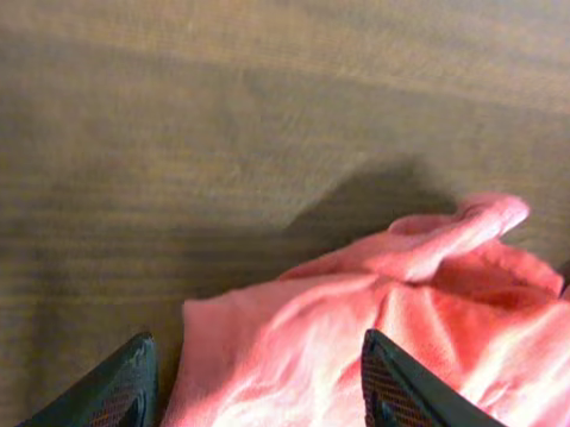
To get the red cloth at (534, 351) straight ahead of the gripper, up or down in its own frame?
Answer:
down
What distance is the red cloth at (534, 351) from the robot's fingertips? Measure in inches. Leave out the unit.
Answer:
5.8
